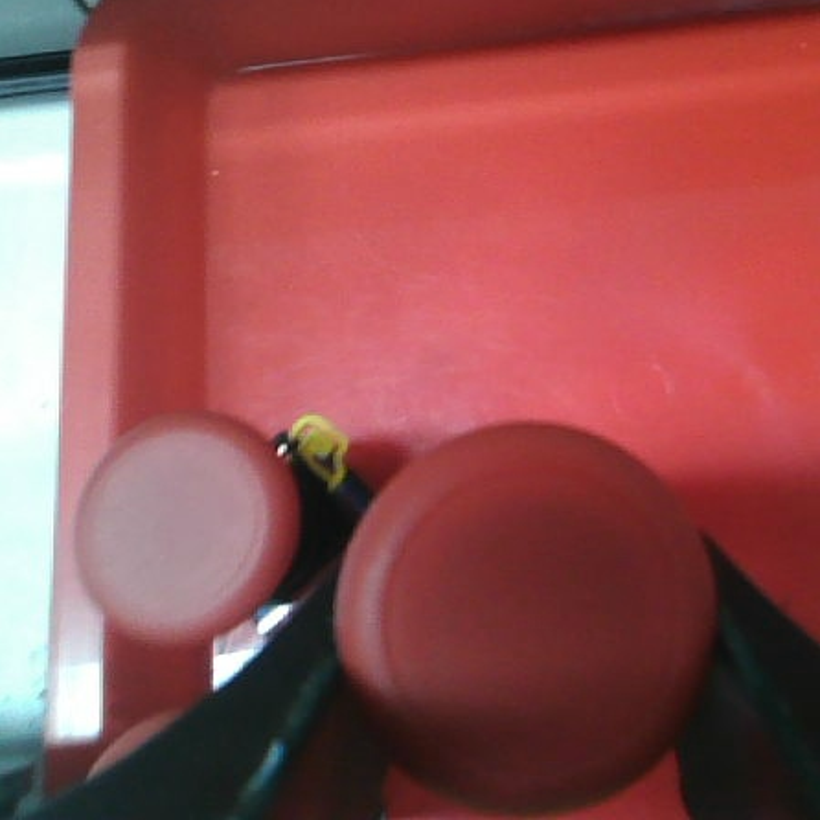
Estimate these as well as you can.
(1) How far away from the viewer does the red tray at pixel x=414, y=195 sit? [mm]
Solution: 250 millimeters
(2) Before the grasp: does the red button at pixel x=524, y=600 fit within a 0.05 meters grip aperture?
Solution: yep
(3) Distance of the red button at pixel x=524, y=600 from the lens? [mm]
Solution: 83 millimeters
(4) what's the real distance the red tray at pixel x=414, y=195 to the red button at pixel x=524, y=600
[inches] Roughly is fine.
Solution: 7 inches
